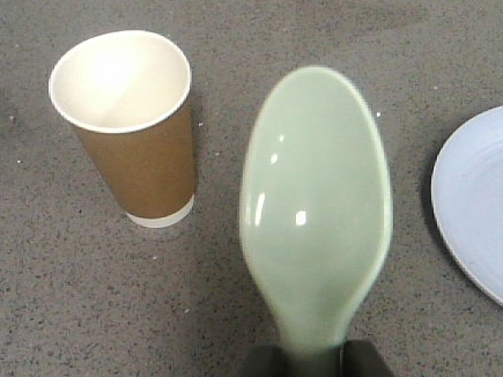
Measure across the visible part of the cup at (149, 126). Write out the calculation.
Real size ≈ 12.7 cm
Endpoints: (91, 38), (193, 192)
Size in pixels = √((193 − 91)² + (192 − 38)²) = 185 px
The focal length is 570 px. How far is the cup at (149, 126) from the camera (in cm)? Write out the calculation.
Distance from the camera = focal length × real size / size in pixels = 570 × 12.7 / 185 = 39.1 cm
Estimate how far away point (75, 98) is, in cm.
37.9
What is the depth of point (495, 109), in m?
0.494
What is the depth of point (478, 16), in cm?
60.9
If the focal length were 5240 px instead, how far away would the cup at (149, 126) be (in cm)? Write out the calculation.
Distance from the camera = focal length × real size / size in pixels = 5240 × 12.7 / 185 = 359.7 cm
